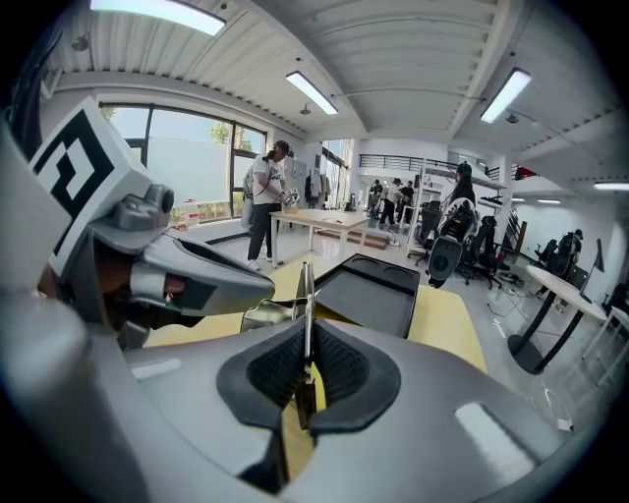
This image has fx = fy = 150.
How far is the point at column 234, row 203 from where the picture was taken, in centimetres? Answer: Around 915.6 centimetres.
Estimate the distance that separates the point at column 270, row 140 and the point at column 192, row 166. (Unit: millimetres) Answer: Around 5695 millimetres.
